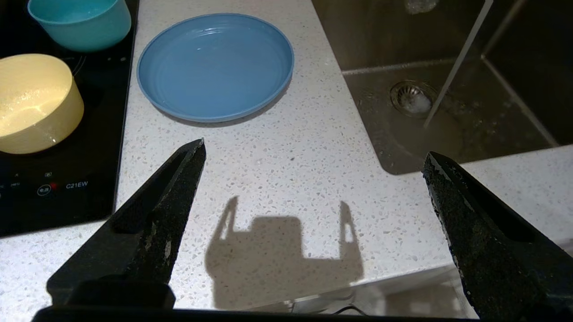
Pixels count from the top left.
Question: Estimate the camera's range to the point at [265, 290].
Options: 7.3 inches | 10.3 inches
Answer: 10.3 inches

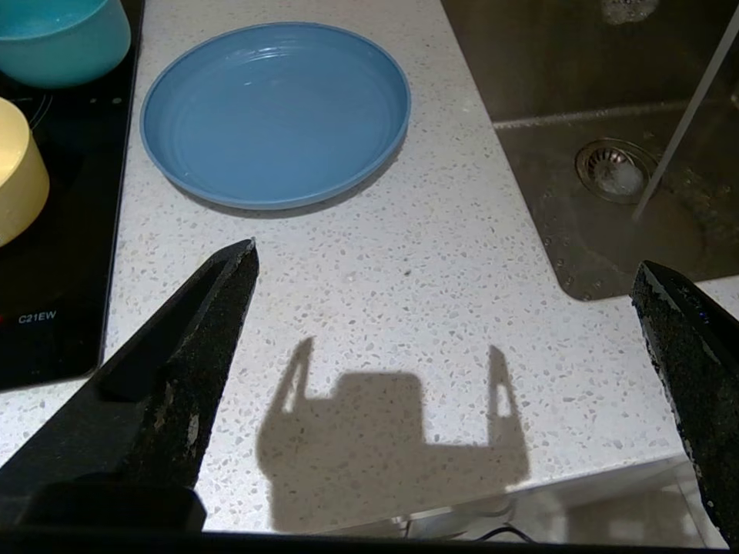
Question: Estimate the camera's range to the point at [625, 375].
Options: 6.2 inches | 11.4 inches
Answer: 11.4 inches

